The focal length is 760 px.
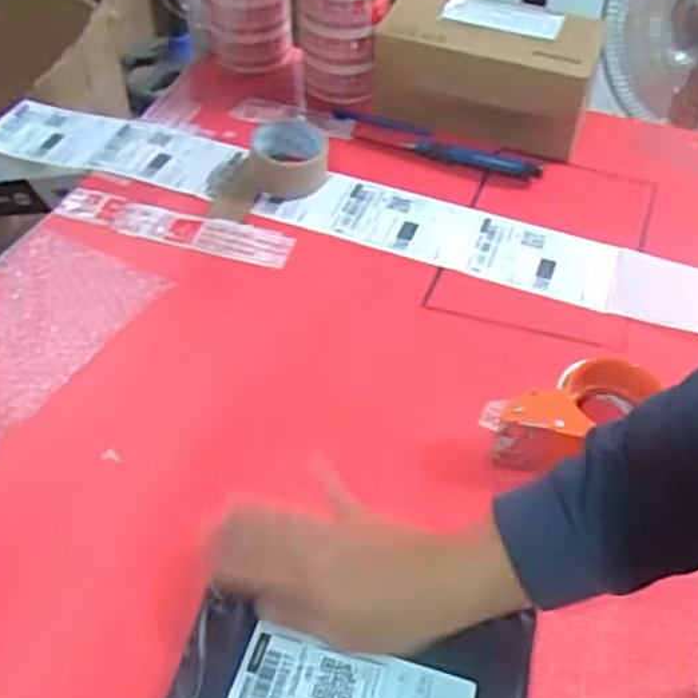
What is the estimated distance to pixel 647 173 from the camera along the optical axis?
0.888 meters

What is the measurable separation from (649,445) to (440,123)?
61.4 cm

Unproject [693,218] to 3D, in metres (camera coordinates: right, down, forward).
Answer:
(0.392, -0.149, 0.839)

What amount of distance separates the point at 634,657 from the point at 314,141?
0.624 metres

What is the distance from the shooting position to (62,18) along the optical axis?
1.317 m

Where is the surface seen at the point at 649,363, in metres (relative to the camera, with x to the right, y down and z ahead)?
(0.288, 0.013, 0.713)

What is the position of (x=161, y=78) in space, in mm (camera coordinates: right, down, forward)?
(-598, -869, 2424)

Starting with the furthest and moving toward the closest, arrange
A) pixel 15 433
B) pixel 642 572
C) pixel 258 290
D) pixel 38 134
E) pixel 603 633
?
pixel 38 134 > pixel 258 290 > pixel 15 433 > pixel 603 633 > pixel 642 572

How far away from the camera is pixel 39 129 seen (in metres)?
0.944

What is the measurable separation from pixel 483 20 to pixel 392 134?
17.4cm

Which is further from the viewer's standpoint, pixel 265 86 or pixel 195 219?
pixel 265 86

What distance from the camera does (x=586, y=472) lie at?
1.401 ft

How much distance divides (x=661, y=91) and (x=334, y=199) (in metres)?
0.916

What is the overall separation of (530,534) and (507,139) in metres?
0.596

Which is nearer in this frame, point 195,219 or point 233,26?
point 195,219

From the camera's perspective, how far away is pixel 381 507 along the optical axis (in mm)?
608

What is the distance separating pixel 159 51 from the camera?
2.373 meters

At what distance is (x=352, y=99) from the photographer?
97.3 centimetres

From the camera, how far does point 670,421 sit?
403 millimetres

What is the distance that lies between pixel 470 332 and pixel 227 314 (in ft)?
0.764

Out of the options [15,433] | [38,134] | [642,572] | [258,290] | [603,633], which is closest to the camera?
[642,572]

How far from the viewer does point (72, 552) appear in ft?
1.902

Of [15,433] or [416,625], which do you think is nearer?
[416,625]
